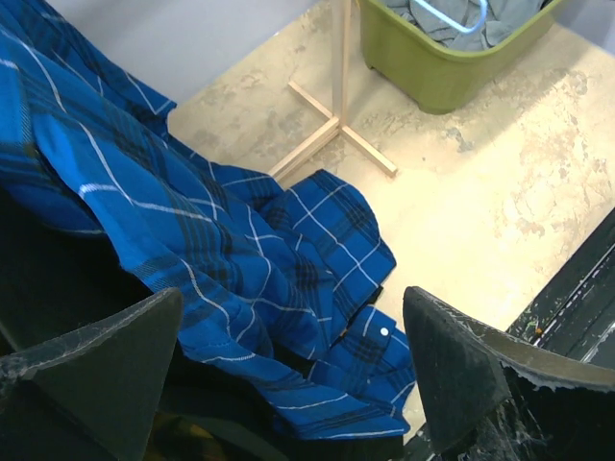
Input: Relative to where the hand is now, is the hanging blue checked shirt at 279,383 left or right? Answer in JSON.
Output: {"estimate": "left"}
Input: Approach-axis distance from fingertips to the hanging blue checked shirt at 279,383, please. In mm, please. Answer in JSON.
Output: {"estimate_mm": 16}
